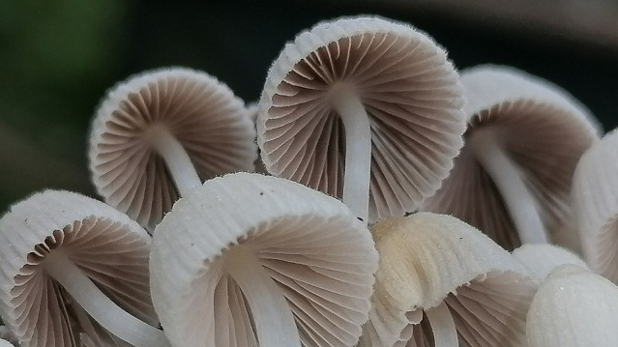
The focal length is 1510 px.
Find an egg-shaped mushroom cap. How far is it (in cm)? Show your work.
Location: (283, 251)
Edge pixels: (152, 288), (376, 261)
Apparent span = sqrt((376 - 152)^2 + (288 - 261)^2) = 226 px
Actual span: about 1.2 cm
Distance from the camera = focal length * actual span / apparent span = 1510 * 1.2 / 226 = 8.0 cm
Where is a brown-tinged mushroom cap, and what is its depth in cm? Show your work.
Location: (363, 113)
Edge pixels: (265, 83), (460, 146)
Apparent span = sqrt((460 - 265)^2 + (146 - 83)^2) = 205 px
Actual span: about 1.2 cm
Distance from the camera = focal length * actual span / apparent span = 1510 * 1.2 / 205 = 8.8 cm
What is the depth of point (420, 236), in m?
0.084
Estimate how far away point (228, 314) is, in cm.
8.4
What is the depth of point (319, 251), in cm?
8.1
